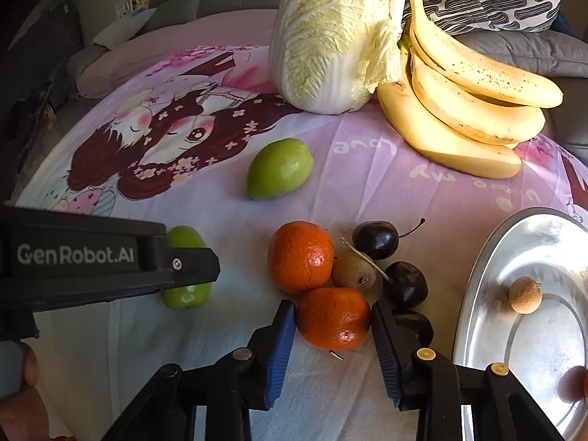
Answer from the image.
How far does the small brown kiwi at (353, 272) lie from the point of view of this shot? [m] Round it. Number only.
0.13
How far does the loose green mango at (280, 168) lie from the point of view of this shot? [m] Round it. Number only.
0.16
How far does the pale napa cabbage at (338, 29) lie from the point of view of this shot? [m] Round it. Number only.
0.13
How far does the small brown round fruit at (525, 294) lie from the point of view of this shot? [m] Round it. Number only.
0.13
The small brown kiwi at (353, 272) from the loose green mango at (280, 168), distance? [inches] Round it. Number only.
3
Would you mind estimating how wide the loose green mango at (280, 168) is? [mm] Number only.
49
